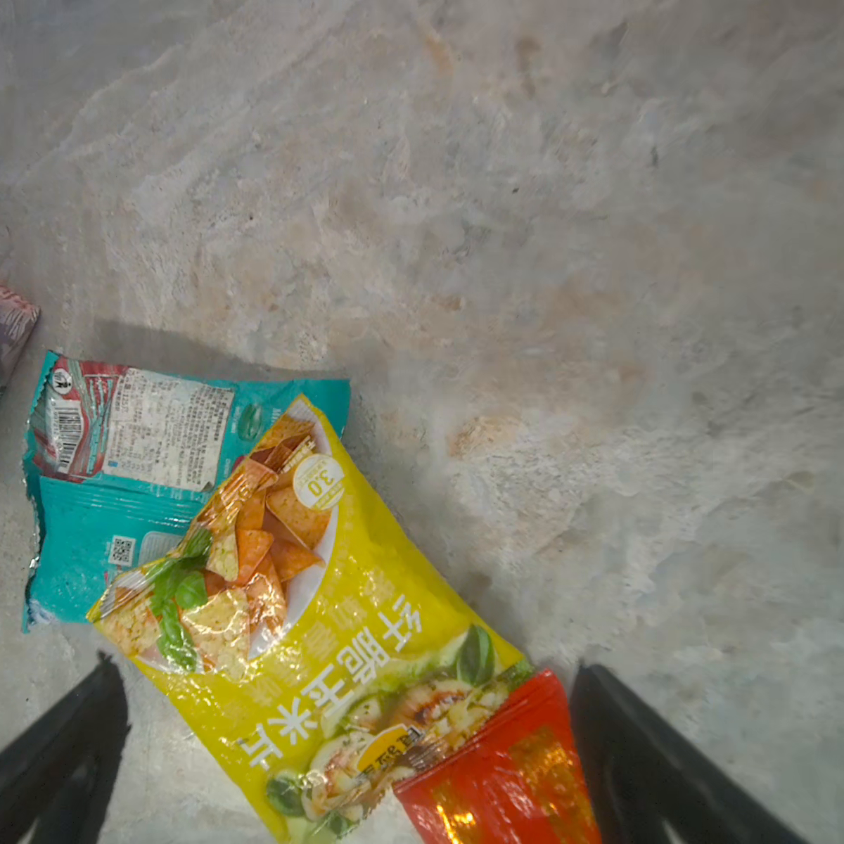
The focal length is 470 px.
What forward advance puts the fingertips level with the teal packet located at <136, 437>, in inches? About 5.6 inches
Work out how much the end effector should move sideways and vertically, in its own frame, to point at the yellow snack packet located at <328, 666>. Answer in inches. 0.3 inches left / 3.0 inches down
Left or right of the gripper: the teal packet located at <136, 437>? Left
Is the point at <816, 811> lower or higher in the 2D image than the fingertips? Lower
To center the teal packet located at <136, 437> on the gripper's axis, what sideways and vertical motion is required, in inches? 4.0 inches left / 0.9 inches down
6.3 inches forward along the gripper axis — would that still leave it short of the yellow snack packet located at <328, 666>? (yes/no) No
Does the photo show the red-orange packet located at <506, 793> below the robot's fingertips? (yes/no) Yes
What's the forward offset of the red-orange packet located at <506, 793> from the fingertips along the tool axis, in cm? About 4.7 centimetres
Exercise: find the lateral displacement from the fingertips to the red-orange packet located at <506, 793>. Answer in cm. 6.6 centimetres right
